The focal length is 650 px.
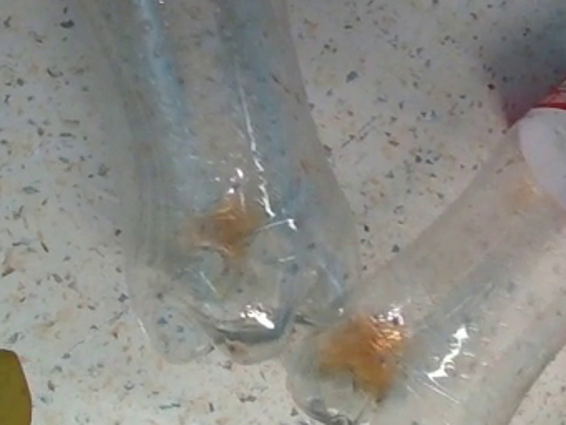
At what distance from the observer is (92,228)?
7.94 inches

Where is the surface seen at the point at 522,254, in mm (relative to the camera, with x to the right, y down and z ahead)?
(68, 12, 182)

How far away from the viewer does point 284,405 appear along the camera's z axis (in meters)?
0.217

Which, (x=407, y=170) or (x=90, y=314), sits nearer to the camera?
(x=90, y=314)

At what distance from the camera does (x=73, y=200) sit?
200mm

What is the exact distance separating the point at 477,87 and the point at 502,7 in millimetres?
32

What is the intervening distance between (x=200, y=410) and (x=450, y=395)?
8.0 cm

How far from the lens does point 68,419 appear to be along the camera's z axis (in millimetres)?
203

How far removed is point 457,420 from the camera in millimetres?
177

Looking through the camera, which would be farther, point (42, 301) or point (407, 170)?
point (407, 170)

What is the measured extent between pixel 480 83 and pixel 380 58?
40mm

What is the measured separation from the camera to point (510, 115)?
0.761 feet

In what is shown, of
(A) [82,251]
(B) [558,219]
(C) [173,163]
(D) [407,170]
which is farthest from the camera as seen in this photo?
(D) [407,170]

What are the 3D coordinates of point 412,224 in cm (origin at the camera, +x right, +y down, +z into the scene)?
(4.5, 0.4, 22.5)

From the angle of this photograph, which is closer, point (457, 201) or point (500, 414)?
point (500, 414)

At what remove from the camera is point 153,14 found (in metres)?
0.151

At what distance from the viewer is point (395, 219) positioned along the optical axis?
223 mm

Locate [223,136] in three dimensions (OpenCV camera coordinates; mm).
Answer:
(-14, -19, 158)

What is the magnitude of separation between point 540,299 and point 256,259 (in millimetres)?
82

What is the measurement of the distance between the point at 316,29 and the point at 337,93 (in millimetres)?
23

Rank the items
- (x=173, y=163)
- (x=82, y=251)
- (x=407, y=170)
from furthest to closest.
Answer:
(x=407, y=170), (x=82, y=251), (x=173, y=163)

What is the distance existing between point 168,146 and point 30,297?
0.245 feet

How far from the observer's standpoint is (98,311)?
0.668ft
